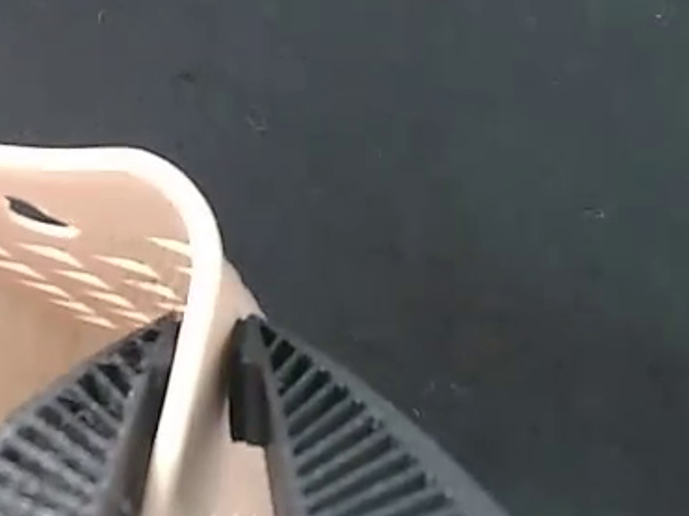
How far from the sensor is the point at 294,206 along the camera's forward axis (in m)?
0.306

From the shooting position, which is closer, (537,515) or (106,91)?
(537,515)

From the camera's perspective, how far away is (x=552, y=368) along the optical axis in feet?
0.882

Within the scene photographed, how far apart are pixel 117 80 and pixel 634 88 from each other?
8.03 inches

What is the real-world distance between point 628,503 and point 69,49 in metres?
0.277

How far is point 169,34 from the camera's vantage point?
35.9cm

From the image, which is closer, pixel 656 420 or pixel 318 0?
pixel 656 420

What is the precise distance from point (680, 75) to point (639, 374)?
122mm

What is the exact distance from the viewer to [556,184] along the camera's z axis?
0.301 metres

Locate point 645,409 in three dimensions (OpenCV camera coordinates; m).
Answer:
(0.088, 0.044, 0.261)

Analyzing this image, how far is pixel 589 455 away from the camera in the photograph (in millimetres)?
255

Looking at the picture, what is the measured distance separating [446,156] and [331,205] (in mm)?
46

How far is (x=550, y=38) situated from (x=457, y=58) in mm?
37

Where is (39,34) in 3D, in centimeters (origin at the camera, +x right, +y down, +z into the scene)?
(-13.5, -10.0, 36.1)

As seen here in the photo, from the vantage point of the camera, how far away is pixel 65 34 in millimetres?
361

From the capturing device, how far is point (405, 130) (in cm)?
31.9

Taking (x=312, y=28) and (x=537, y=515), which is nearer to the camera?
(x=537, y=515)

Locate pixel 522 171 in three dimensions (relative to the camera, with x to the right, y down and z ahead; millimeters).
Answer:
(63, -31, 305)

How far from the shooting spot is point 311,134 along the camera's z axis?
1.056ft

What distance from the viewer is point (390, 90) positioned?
1.082 feet

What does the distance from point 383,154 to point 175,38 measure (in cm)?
11.4
